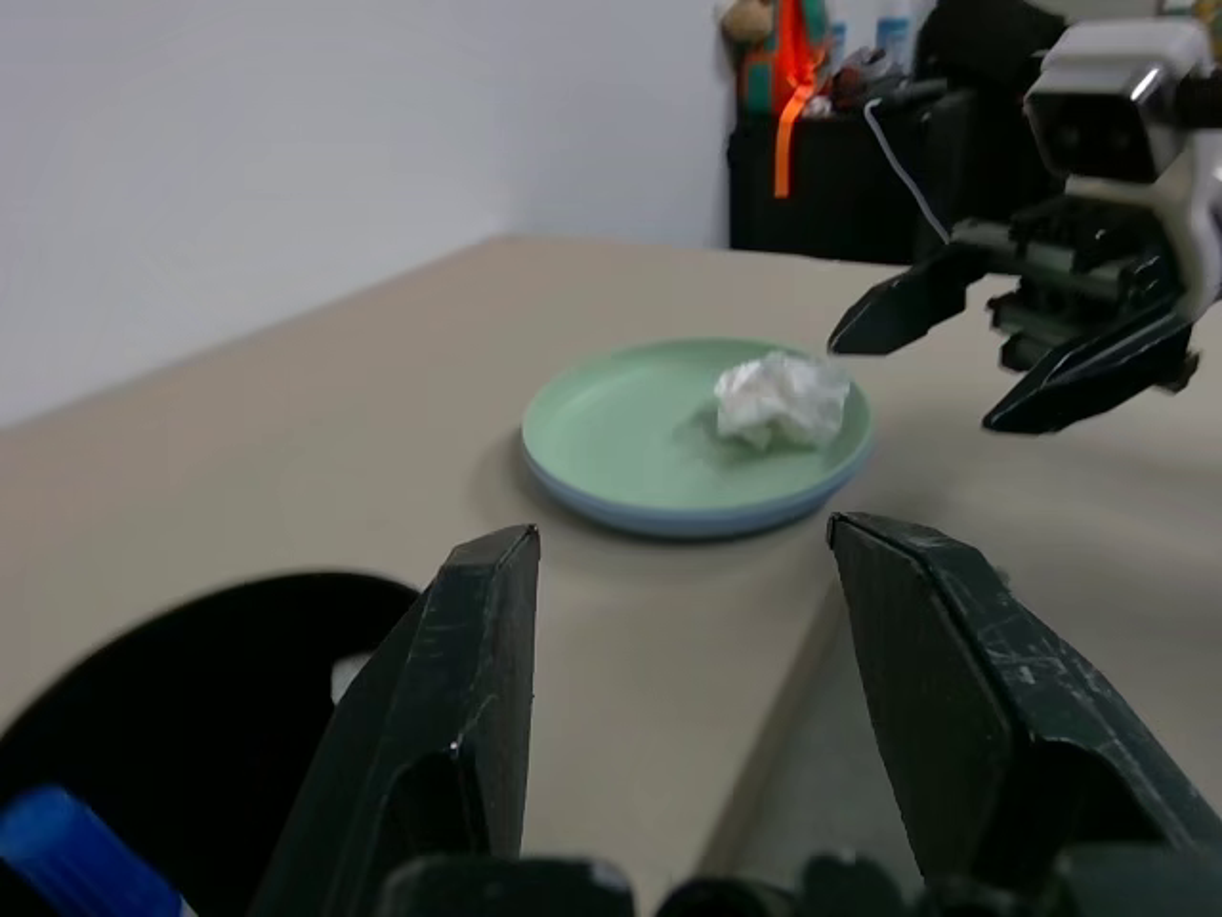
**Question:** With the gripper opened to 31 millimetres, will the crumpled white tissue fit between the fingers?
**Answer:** no

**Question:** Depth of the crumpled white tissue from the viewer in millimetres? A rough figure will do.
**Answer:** 384 millimetres from the camera.

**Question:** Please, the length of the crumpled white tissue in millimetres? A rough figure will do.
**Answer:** Estimated 65 millimetres.

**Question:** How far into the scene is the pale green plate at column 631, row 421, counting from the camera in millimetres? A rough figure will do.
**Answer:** That's 469 millimetres.

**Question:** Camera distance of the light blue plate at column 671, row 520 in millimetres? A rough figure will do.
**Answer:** Somewhere near 351 millimetres.

